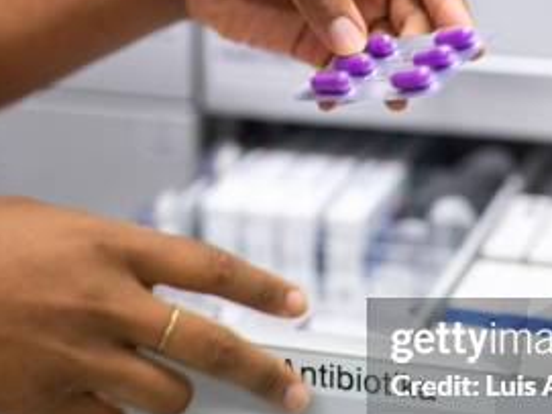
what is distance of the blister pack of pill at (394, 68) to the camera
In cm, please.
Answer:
About 96.8 cm.
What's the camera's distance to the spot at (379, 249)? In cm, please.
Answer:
Depth: 125.1 cm.
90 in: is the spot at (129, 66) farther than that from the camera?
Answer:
No.
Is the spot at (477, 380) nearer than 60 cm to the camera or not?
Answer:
No.
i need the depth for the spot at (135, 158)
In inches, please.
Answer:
The camera is 54.3 in from the spot at (135, 158).
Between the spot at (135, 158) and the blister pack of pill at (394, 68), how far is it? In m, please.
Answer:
It's about 0.432 m.
